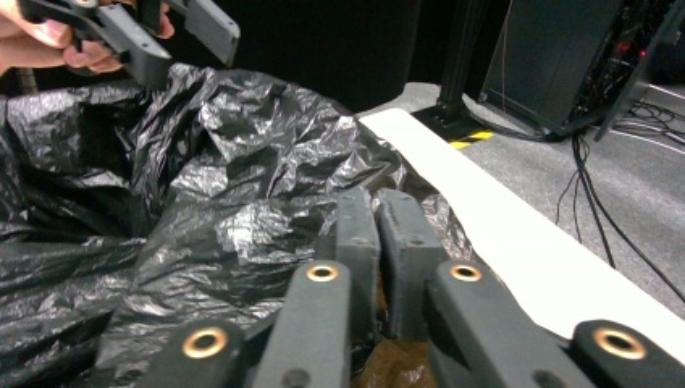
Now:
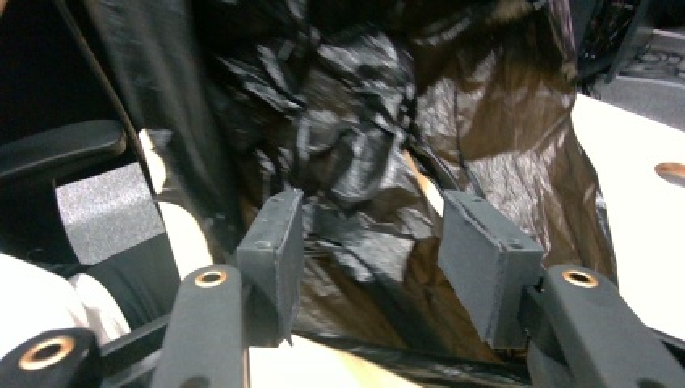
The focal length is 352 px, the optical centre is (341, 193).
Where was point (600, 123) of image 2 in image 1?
[561, 266]
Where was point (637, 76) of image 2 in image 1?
[628, 132]
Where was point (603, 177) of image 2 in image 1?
hidden
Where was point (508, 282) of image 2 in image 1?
on the gripper
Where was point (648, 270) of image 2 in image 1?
out of view
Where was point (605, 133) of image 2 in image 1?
[564, 281]
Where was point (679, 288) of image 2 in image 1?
out of view
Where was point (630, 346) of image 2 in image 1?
on the gripper
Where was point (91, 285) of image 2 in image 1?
out of view
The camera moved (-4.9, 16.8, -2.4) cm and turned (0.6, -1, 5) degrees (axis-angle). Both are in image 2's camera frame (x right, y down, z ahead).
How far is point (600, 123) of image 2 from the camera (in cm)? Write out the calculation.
Same point in image 1: (561, 266)
Lens distortion: small
Corrected for the turn = (561, 266) rotated by (-0.6, 1, -5) degrees = (576, 251)
Parallax in y = 251 - 123 = 128 px
Pixels from centre = 251 - 193 = 58 px
Depth = (focal length * move down - pixels from centre * move ahead) / parallax = (352 * 16.8 - 58 * (-2.4)) / 128 = (5913.6 - (-139.2)) / 128 = 6052.8 / 128 = 47.3 cm
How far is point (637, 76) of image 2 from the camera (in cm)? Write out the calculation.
Same point in image 1: (628, 132)
Lens distortion: small
Corrected for the turn = (628, 132) rotated by (-0.6, 1, -5) degrees = (631, 110)
Parallax in y = 110 - 76 = 34 px
Pixels from centre = 110 - 193 = -83 px
Depth = (focal length * move down - pixels from centre * move ahead) / parallax = (352 * 16.8 - (-83) * (-2.4)) / 34 = (5913.6 - 199.2) / 34 = 5714.4 / 34 = 168.1 cm
